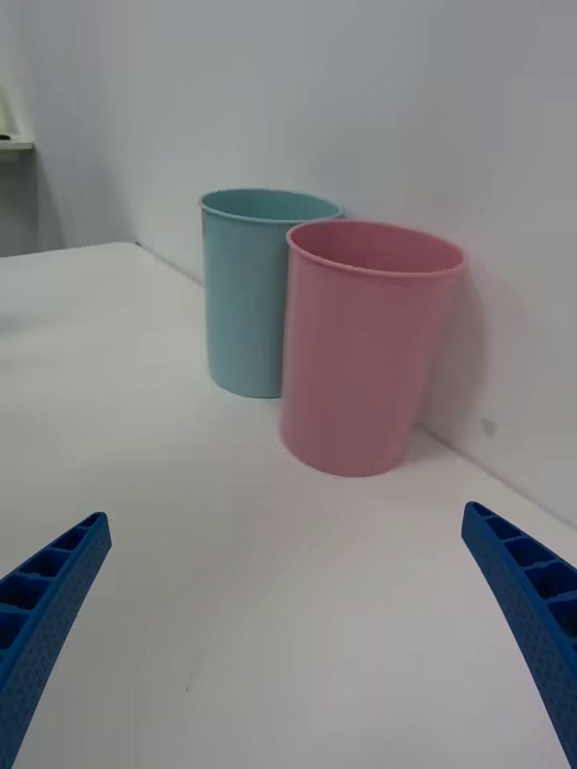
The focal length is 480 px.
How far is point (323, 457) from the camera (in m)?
0.489
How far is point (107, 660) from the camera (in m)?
0.323
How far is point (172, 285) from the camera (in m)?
0.889
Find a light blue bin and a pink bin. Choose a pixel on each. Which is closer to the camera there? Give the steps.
Light blue bin: at (245, 244), depth ≈ 49.3 cm
Pink bin: at (363, 329), depth ≈ 40.5 cm
Comparison: 40.5 < 49.3
Answer: pink bin
